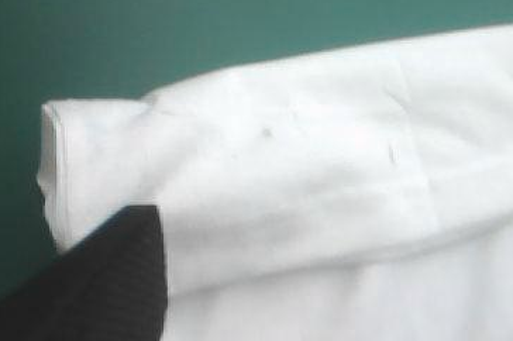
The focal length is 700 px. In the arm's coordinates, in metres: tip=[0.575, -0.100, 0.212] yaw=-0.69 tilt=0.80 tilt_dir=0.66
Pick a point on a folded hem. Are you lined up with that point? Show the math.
Folded hem: pixel (398, 148)
Going straight down, the gripper lands at: (274, 316)
Gap right in the picture ≈ 0.045 m
Gap up in the picture ≈ 0.060 m
Picture right, in the arm's axes = (cos(yaw), sin(yaw)) = (cos(-0.69), sin(-0.69)) = (0.771, -0.637)
Picture up, in the arm's axes = (-sin(yaw), cos(yaw)) = (0.637, 0.771)
Move = gap right · picture right + gap up · picture up = 0.045 · (0.771, -0.637) + 0.060 · (0.637, 0.771) = (0.073, 0.018) m
Goal = tip + move = (0.575, -0.100) + (0.073, 0.018) = (0.648, -0.082) m
Length of the move = √(0.073² + 0.018²) = 0.075 m
Lined up (within 0.02 m)? 0.075 ≥ 0.02, so no
